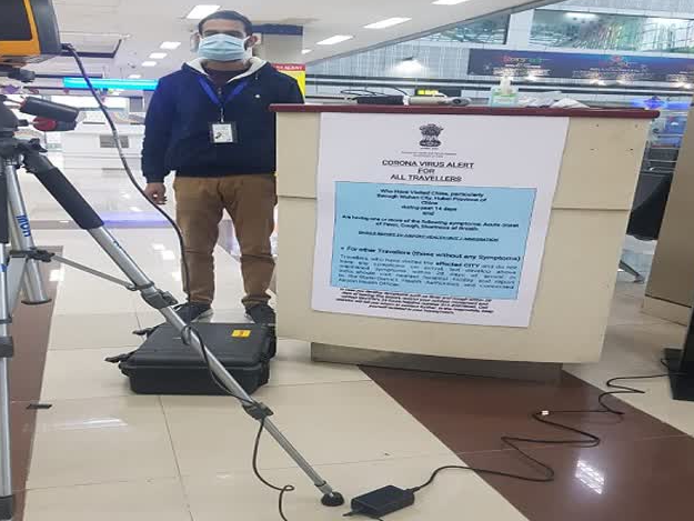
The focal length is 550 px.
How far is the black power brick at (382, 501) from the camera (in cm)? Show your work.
Endpoints: (350, 513), (413, 490)
Physical span: about 16.2 cm
Apparent span = sqrt((413 - 350)^2 + (513 - 490)^2) = 67 px
Depth = focal length * physical span / apparent span = 550 * 16.2 / 67 = 133.0 cm
